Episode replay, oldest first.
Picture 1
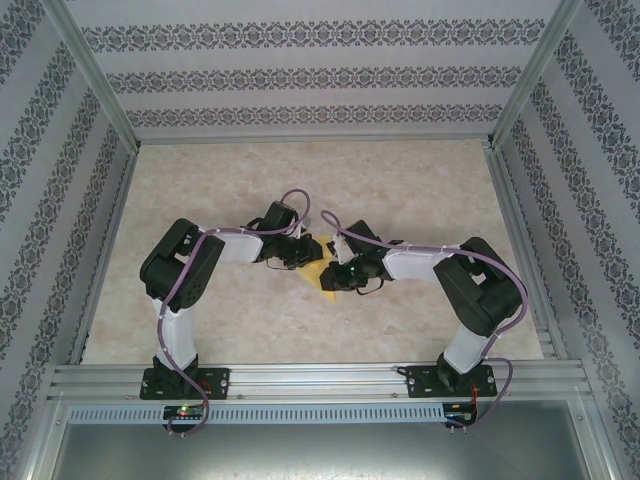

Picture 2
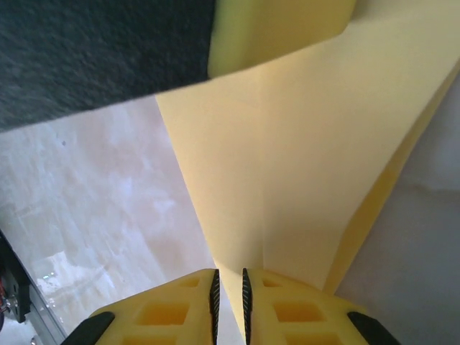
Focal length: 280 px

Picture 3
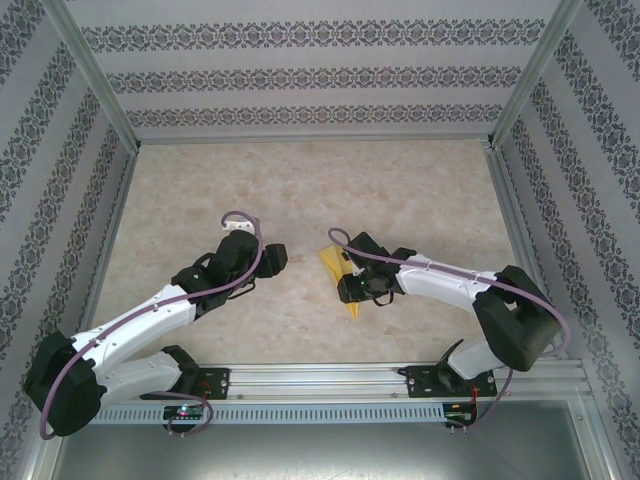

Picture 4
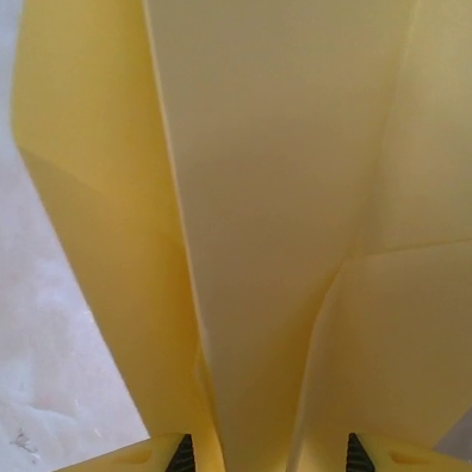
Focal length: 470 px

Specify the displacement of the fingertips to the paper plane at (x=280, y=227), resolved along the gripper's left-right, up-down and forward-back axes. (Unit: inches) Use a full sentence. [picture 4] The hand-frame displacement from the fingertips to the paper plane at (x=280, y=227) is 0.1 inches right, 1.5 inches up and 1.2 inches forward.
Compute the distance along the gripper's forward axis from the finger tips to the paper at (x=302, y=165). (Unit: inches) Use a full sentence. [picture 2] The approach-axis offset between the TCP and the paper at (x=302, y=165) is 0.2 inches.
